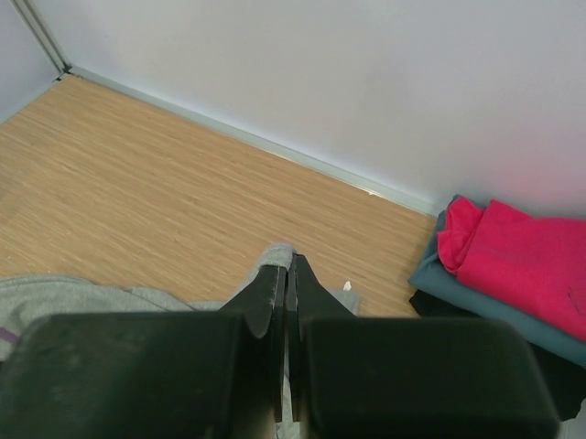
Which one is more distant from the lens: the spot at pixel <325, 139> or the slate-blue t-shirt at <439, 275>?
spot at pixel <325, 139>
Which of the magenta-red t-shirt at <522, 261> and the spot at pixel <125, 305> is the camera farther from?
spot at pixel <125, 305>
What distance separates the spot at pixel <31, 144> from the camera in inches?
28.6
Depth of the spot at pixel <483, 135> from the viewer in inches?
19.4
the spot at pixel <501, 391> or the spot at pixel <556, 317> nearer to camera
spot at pixel <501, 391>
